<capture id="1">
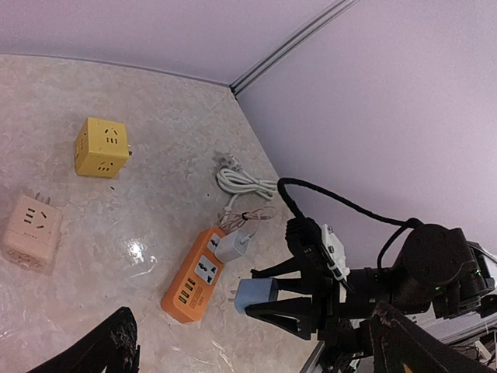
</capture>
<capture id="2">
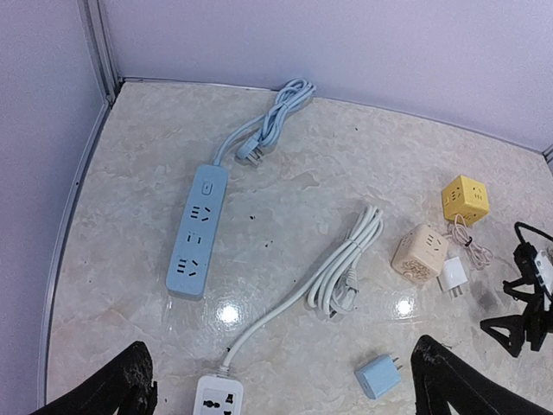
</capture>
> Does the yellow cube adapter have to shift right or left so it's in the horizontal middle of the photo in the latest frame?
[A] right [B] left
[B] left
